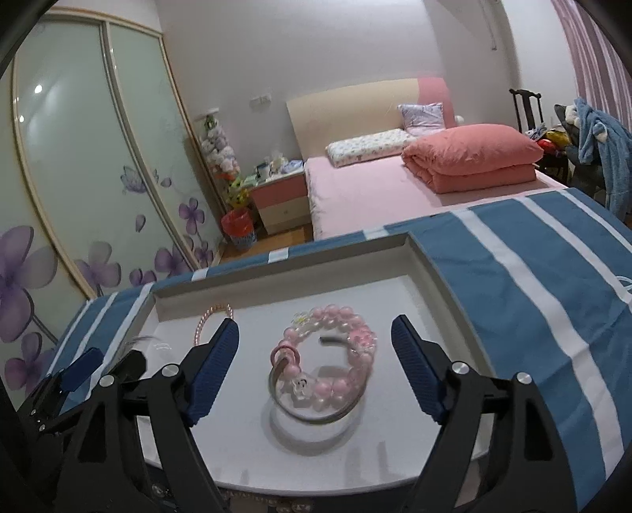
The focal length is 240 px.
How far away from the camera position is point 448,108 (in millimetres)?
1670

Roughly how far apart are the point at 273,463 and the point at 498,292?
229 mm

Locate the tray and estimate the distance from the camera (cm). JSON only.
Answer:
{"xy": [284, 272], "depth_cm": 25.5}

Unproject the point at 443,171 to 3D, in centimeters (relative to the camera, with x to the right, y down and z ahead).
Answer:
(54.9, -36.7, 90.4)

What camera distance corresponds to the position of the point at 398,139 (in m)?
1.537

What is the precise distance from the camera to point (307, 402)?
0.151 m

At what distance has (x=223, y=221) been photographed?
73.54 inches

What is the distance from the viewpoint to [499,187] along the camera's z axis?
90.6 centimetres

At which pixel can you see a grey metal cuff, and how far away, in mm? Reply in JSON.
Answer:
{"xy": [322, 420], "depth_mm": 134}

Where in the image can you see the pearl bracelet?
(205, 318)

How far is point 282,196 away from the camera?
6.044 feet

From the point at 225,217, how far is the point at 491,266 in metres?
1.986

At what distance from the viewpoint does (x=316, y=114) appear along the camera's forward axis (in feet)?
5.763

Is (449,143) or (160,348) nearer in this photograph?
(160,348)

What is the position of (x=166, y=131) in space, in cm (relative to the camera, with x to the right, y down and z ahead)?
(-112.3, -93.1, 140.1)

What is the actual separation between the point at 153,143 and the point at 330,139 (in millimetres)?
1385

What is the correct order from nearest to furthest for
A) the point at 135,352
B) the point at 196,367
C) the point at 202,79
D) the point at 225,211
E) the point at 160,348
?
the point at 196,367 → the point at 135,352 → the point at 160,348 → the point at 202,79 → the point at 225,211

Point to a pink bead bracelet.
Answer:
(344, 316)

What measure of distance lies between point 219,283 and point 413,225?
9.91 inches

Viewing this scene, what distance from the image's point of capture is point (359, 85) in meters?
1.637
